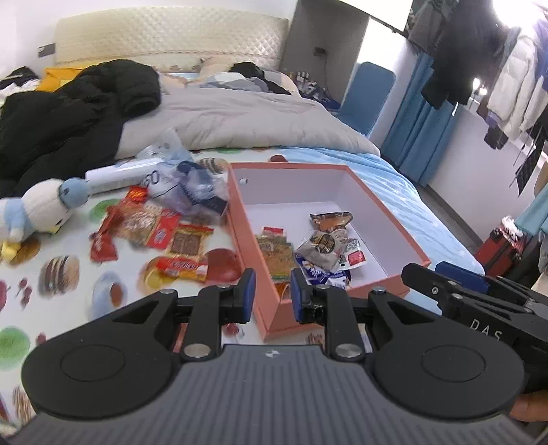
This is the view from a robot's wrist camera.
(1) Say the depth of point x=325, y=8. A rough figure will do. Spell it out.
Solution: one hundred fifty-four centimetres
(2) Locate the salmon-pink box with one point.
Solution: x=384, y=209
